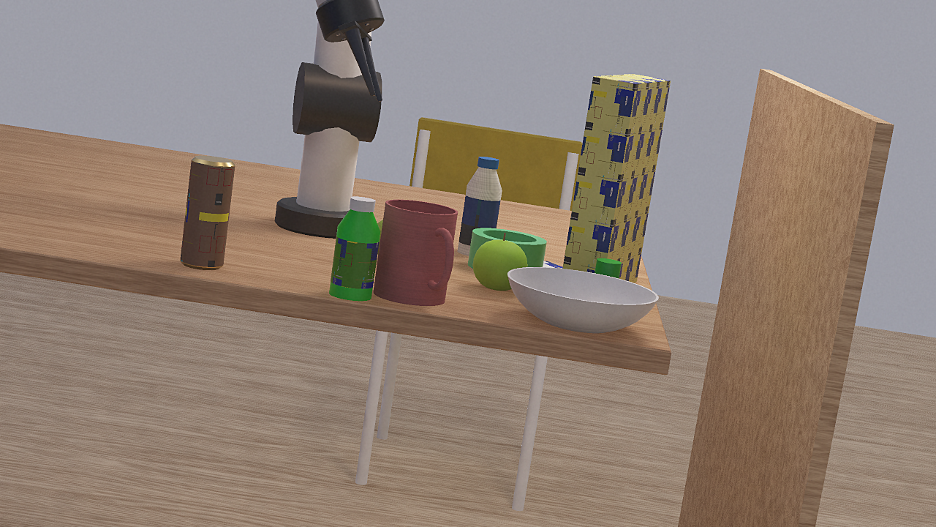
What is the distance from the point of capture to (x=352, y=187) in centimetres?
229.2

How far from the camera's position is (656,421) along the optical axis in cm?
469.9

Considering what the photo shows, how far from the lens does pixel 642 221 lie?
2.22m

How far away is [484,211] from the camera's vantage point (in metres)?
2.26

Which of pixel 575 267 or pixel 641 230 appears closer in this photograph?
pixel 575 267

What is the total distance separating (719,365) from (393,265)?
1.01 meters

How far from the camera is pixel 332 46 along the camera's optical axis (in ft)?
7.33

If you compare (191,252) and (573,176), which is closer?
(191,252)

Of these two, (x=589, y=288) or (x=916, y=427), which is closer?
(x=589, y=288)

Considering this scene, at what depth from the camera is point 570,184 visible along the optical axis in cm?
397.9

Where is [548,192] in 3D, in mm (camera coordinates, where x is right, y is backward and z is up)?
(203, -3999, 181)

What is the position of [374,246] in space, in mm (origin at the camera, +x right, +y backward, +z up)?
(-112, -1876, 20)

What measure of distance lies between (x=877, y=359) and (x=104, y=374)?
3.06m

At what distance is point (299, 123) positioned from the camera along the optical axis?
2230 mm

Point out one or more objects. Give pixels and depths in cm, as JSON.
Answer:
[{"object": "bottle", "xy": [355, 252], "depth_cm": 186.6}, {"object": "box", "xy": [616, 172], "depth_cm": 204.7}]

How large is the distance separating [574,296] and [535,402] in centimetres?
172.0

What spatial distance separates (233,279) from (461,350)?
3.32 m

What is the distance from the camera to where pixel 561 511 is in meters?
3.78
